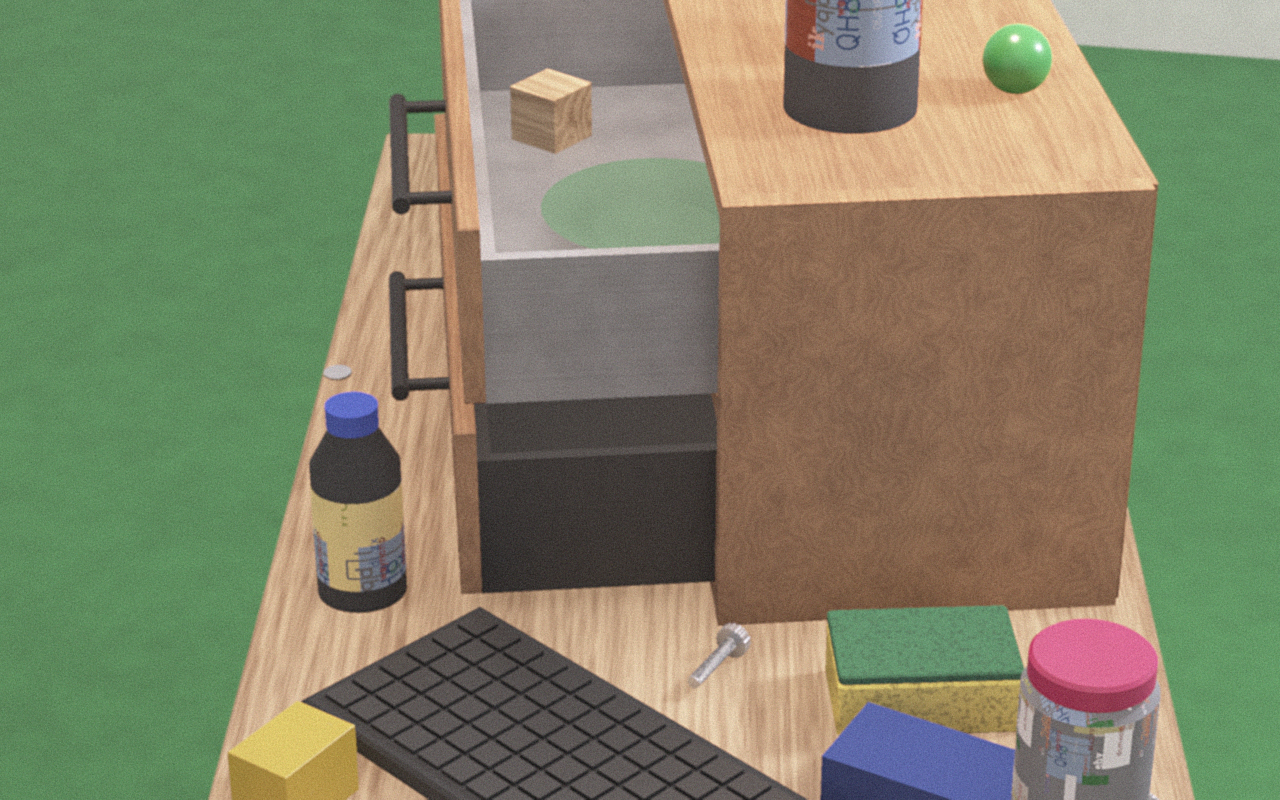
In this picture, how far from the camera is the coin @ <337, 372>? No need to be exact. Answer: 1.9m
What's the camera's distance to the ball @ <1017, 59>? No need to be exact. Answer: 1.6m
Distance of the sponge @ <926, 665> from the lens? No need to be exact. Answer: 1.5m
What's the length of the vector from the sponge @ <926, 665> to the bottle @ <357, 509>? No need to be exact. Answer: 0.3m
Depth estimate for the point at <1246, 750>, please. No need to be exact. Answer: 3.0m
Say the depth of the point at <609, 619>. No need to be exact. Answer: 1.6m
